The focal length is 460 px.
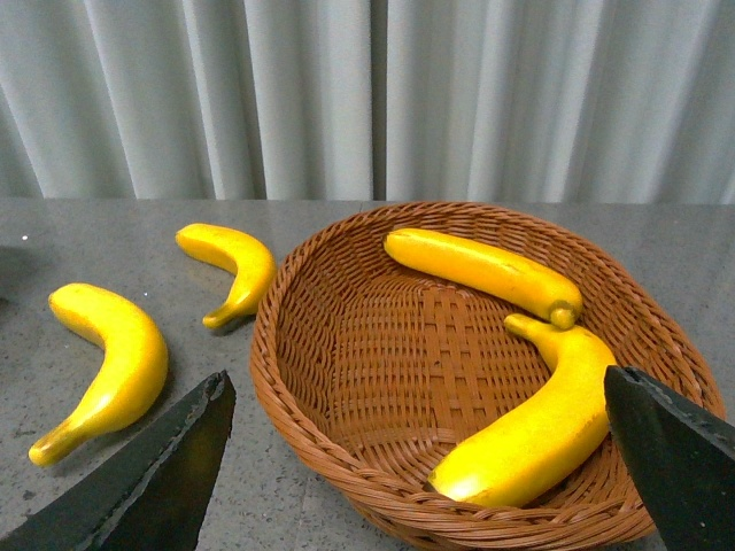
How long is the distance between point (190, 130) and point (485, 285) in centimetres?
49.2

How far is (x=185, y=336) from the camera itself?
1.218 feet

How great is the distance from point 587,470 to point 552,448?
35 mm

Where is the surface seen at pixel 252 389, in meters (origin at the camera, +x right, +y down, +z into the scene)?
(-0.080, 0.075, 0.315)

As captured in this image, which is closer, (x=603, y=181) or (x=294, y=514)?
(x=294, y=514)

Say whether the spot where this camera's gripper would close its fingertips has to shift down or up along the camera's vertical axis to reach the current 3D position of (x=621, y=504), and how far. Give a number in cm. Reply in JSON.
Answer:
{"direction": "down", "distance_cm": 6.4}

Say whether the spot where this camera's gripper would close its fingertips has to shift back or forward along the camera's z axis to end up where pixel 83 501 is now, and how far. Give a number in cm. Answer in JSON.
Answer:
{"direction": "back", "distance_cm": 4.1}

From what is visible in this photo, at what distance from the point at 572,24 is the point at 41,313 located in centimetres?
65.0

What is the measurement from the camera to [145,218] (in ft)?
1.94

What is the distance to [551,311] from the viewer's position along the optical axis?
0.32 metres

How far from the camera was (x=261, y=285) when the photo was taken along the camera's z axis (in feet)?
1.27

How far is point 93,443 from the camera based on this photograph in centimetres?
26.9

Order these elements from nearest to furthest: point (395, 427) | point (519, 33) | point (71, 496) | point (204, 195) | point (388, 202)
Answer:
1. point (71, 496)
2. point (395, 427)
3. point (519, 33)
4. point (388, 202)
5. point (204, 195)

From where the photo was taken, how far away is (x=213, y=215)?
1.968 feet

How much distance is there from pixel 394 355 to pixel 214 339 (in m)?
0.15

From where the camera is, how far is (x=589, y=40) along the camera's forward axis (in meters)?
0.54

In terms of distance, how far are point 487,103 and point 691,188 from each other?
1.083 ft

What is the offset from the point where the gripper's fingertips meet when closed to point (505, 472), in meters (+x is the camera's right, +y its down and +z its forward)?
(0.054, 0.063, 0.104)

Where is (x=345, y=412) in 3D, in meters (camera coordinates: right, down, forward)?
(-0.014, 0.082, 0.283)

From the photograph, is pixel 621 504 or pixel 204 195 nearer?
pixel 621 504

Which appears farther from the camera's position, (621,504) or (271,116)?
(271,116)

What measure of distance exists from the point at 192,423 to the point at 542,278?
0.31 m

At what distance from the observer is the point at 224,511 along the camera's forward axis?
0.24 metres

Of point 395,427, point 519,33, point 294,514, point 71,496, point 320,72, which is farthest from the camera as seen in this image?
point 320,72

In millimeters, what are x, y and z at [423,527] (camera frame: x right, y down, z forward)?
(20, 90, 167)

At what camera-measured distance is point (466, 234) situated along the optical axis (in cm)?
43.3

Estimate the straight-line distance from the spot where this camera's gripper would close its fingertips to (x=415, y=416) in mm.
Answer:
193
